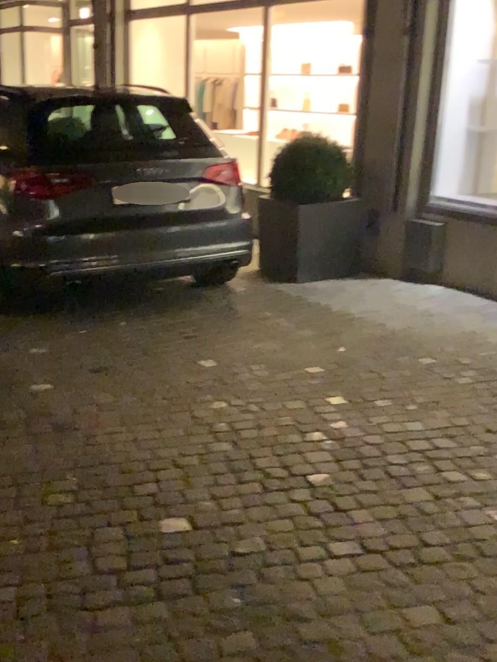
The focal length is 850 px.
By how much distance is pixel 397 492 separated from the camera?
297cm

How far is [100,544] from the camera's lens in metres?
2.64

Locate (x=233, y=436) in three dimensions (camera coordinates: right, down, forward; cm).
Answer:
(-6, 43, 347)

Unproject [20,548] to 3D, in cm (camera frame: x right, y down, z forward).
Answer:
(-70, 67, 261)

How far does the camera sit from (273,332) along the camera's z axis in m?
4.91

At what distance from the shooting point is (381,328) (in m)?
4.97

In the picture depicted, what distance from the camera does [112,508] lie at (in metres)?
2.87

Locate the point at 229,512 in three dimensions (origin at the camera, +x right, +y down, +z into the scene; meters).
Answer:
(-0.06, 0.61, 2.84)

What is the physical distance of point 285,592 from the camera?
2.38 metres

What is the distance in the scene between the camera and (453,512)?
2.82 metres

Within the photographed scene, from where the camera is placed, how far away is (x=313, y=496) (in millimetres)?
2946

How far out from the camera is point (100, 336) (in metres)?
4.84
